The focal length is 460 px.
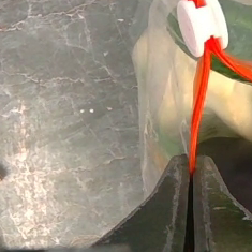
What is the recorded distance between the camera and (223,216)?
95mm

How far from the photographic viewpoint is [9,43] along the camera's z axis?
0.362 metres

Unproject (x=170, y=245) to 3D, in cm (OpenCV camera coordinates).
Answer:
(0.8, 2.1, 8.2)

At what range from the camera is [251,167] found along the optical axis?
0.655 ft

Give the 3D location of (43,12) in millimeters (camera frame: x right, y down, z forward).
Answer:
(-61, -86, 361)

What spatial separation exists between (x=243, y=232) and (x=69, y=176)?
291 millimetres

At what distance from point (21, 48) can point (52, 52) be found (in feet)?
0.075

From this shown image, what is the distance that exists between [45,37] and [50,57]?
0.049 feet

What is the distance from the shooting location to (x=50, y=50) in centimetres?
36.3

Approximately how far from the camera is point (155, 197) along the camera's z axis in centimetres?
11.0

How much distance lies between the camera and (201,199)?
0.349 ft

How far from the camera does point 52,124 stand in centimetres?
36.7

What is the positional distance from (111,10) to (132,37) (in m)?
0.026

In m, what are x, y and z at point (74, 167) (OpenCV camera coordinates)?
(-0.038, 0.032, 0.369)

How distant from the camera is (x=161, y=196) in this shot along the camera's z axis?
0.109 m

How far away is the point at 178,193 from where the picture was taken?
11.1 cm
